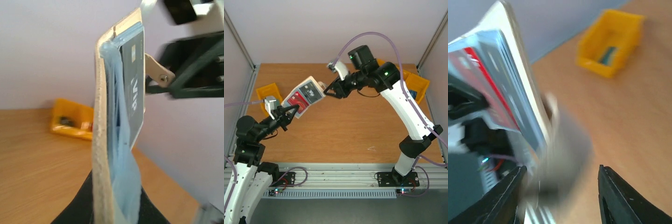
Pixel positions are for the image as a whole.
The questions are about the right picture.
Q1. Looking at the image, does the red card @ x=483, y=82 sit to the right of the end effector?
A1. no

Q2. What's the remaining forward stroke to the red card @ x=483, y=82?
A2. approximately 8.3 centimeters

